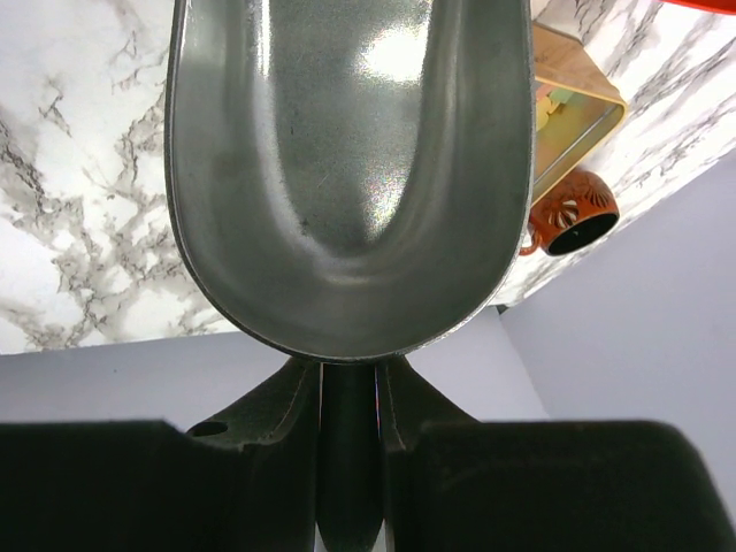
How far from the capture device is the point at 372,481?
0.098 meters

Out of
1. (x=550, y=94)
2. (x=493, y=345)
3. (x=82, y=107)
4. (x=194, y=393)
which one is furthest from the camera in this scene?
(x=493, y=345)

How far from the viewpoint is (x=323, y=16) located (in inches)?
4.08

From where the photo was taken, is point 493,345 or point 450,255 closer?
point 450,255

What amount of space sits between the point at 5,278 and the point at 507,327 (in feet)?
2.363

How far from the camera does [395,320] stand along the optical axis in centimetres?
11.1

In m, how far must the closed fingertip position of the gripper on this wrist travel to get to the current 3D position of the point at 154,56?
0.173

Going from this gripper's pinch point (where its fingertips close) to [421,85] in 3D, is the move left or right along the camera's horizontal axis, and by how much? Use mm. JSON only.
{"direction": "right", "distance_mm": 19}

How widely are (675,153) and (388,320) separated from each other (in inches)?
19.74

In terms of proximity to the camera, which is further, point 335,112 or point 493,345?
point 493,345

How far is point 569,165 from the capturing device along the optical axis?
31.7 centimetres

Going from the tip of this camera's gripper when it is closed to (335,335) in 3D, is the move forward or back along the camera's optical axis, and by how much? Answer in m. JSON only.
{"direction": "back", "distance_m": 0.042}

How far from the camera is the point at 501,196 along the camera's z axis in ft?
0.346

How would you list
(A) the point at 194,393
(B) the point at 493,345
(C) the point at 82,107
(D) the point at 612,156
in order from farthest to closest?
(B) the point at 493,345 > (A) the point at 194,393 > (D) the point at 612,156 > (C) the point at 82,107

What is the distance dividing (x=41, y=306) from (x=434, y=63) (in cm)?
38.5

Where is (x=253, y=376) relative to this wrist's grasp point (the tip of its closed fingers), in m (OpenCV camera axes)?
(-0.137, 0.100, 0.399)

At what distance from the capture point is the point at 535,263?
63.8cm

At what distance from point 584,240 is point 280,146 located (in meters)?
0.422

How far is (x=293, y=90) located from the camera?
0.357ft

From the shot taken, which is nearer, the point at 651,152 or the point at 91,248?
the point at 91,248

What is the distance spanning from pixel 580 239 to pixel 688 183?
22.3cm

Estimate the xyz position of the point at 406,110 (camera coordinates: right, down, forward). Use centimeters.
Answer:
(0.9, -4.2, 11.3)

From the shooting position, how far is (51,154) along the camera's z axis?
0.244 meters

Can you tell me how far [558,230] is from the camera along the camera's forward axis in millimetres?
410

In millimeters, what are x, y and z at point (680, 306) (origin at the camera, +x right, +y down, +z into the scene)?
(398, 36, 575)

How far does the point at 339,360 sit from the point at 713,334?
2.019ft

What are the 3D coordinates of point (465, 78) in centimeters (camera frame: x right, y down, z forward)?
(2.3, -4.9, 11.0)
